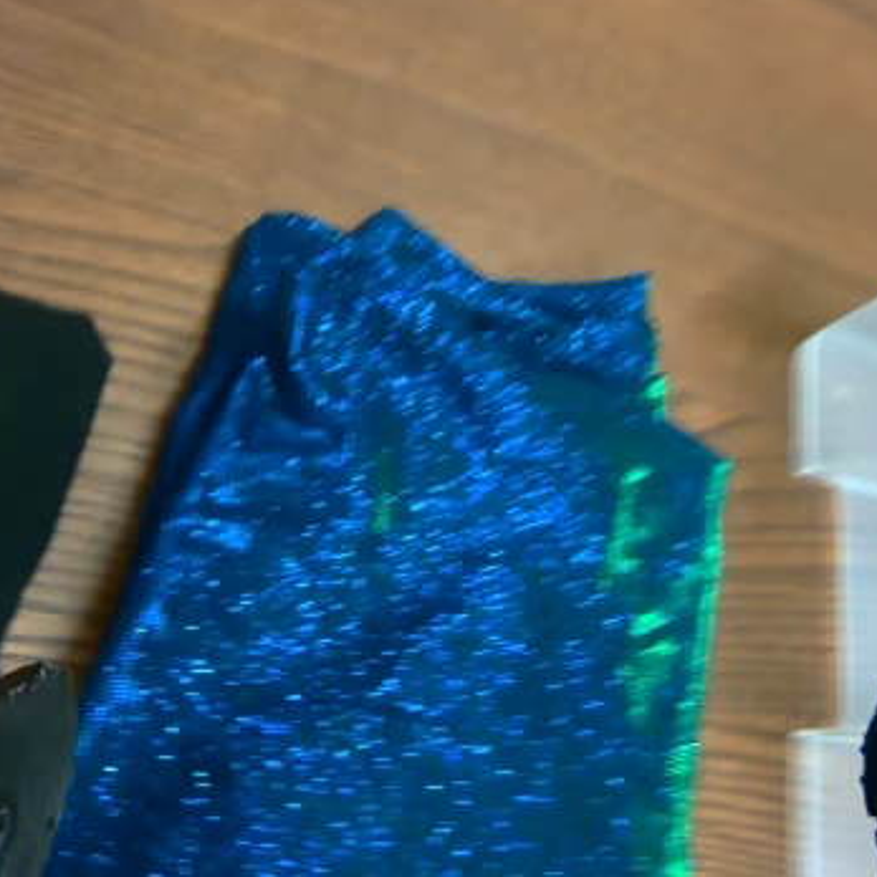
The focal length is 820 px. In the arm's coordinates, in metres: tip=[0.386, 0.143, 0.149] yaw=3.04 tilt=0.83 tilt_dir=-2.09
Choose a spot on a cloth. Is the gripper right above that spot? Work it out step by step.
Cloth: pixel (415, 549)
Where the gripper would land: (248, 681)
Offset right in the image ≈ 0.046 m
Offset up in the image ≈ 0.038 m
Image right, in the arm's axes = (cos(yaw), sin(yaw)) = (cos(3.04), sin(3.04)) = (-0.995, 0.101)
Image up, in the arm's axes = (-sin(yaw), cos(yaw)) = (-0.101, -0.995)
Move = offset right × image right + offset up × image up = 0.046 × (-0.995, 0.101) + 0.038 × (-0.101, -0.995) = (-0.050, -0.033) m
Target = tip + move = (0.386, 0.143) + (-0.050, -0.033) = (0.336, 0.110) m
Distance to move = √((-0.050)² + (-0.033)²) = 0.060 m
Lined up (within 0.02 m)? 0.060 ≥ 0.02, so no
